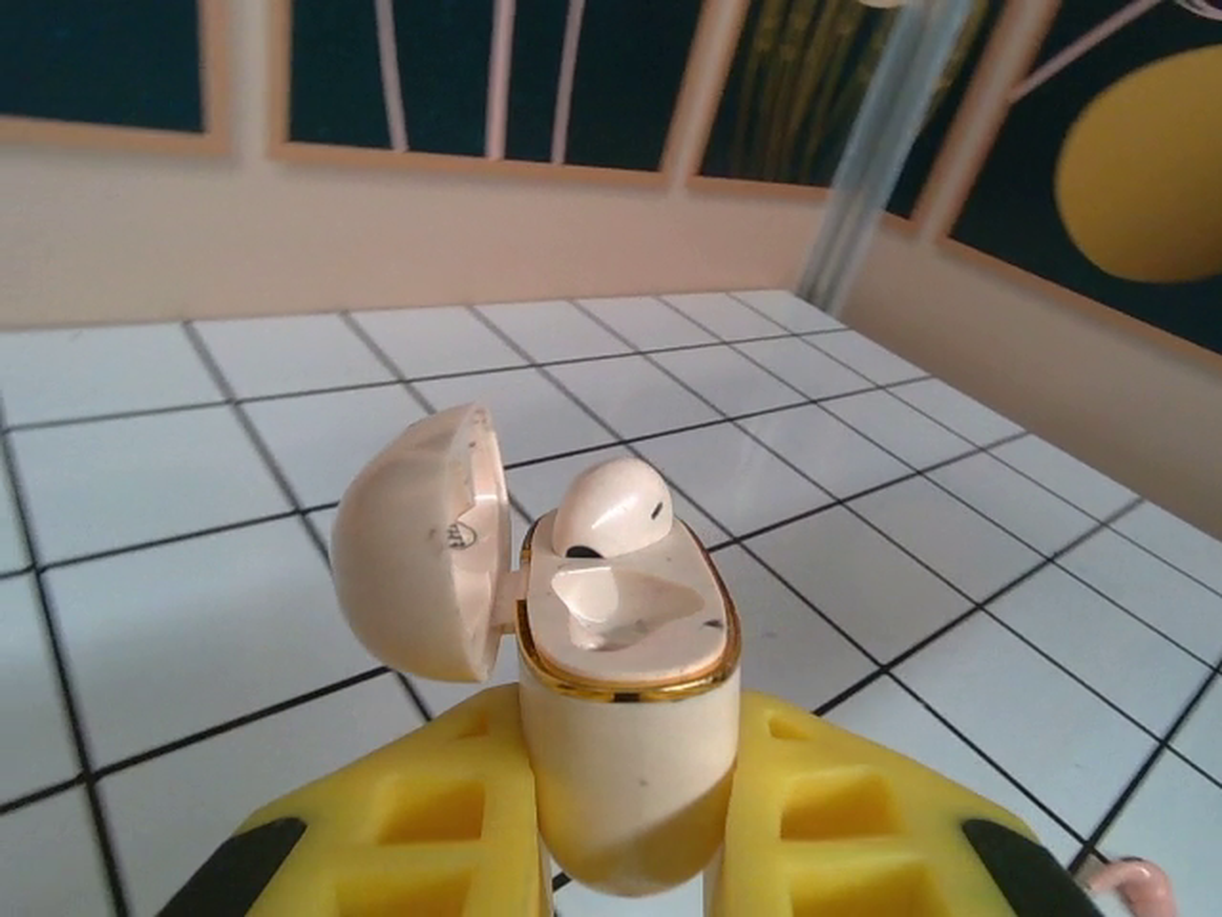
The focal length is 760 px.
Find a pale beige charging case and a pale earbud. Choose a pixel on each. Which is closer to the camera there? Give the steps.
Pale beige charging case: pixel (631, 644), depth ≈ 7.1 cm
Pale earbud: pixel (617, 511), depth ≈ 9.2 cm
Depths: 7.1 < 9.2
Closer to the camera: pale beige charging case
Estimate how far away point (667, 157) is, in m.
0.631
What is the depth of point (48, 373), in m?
0.386
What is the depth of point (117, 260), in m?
0.424
